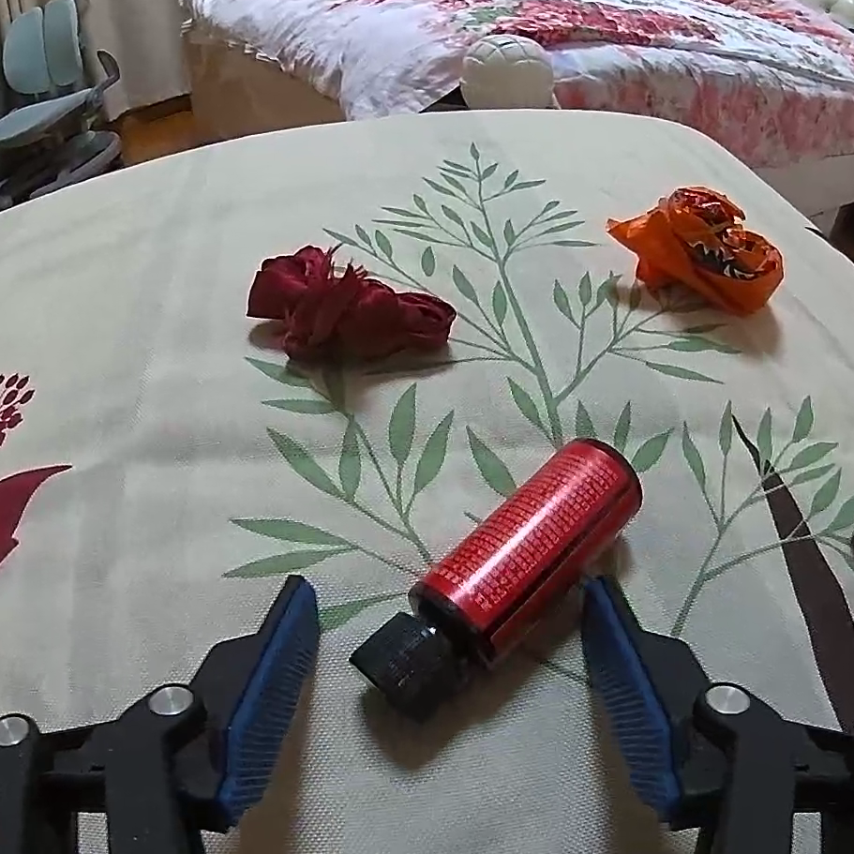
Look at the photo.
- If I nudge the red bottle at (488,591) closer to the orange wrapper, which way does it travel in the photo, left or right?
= right
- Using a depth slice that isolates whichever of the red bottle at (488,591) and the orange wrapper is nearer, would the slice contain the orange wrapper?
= no
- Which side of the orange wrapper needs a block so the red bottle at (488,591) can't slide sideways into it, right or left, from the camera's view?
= left
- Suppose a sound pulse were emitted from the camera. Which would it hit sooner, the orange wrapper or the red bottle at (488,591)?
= the red bottle
